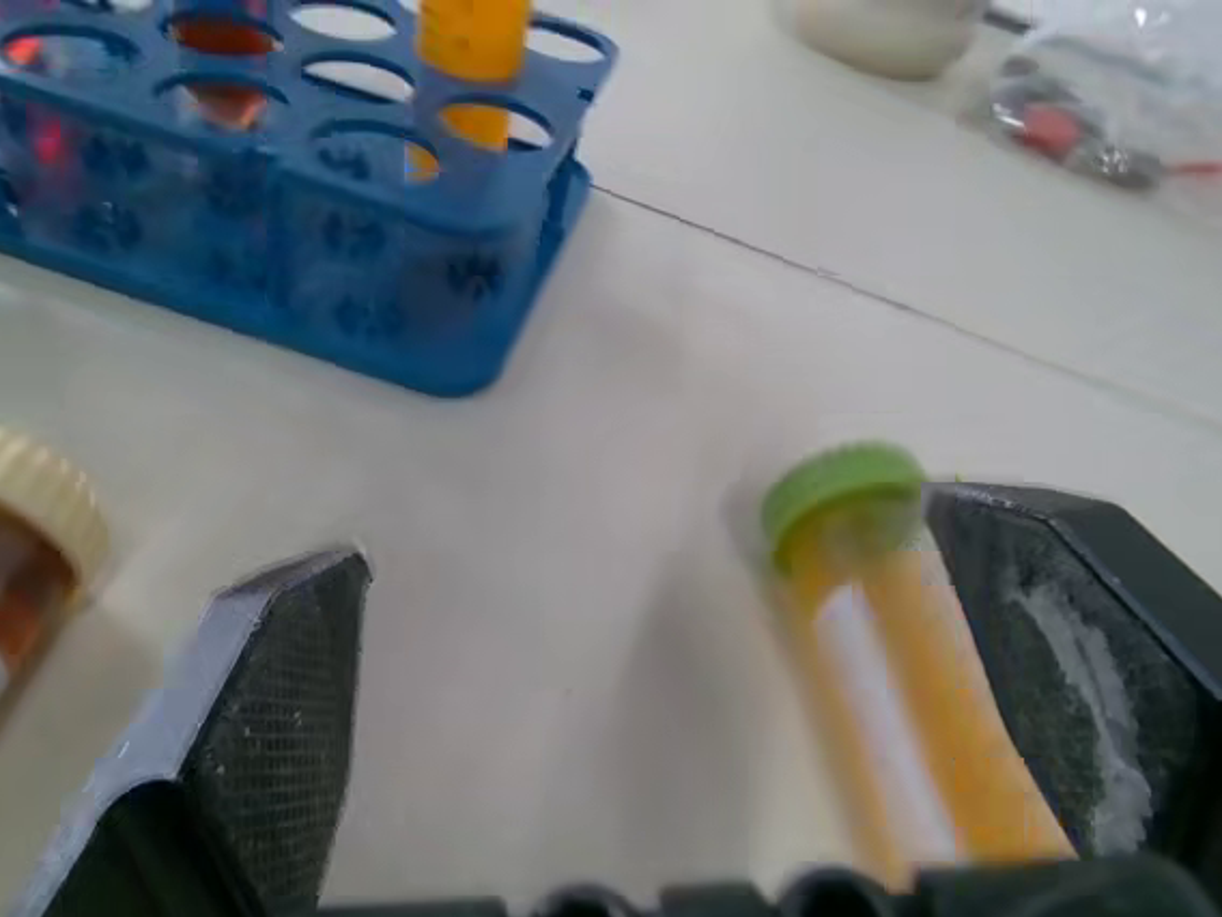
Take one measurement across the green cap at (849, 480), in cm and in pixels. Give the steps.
True size ~ 3.1 cm
Edges: (764, 528), (905, 450)
Size in pixels = sqrt((905 - 764)**2 + (528 - 450)**2) = 161 px
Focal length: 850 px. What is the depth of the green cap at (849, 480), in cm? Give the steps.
Depth = focal length * true size / size in pixels = 850 * 3.1 / 161 = 16.4 cm
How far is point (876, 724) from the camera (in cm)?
14.4
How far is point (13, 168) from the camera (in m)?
0.184
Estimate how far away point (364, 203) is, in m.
0.170
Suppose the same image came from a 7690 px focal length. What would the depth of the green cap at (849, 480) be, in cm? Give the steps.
Depth = focal length * true size / size in pixels = 7690 * 3.1 / 161 = 148.1 cm
